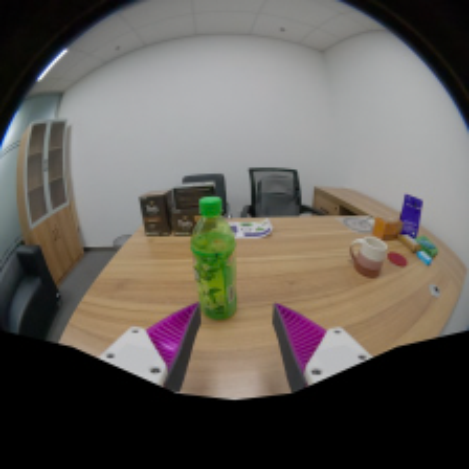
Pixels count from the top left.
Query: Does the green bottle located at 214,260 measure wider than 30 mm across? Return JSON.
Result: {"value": true}
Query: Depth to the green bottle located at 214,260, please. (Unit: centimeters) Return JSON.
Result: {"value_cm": 23.9}
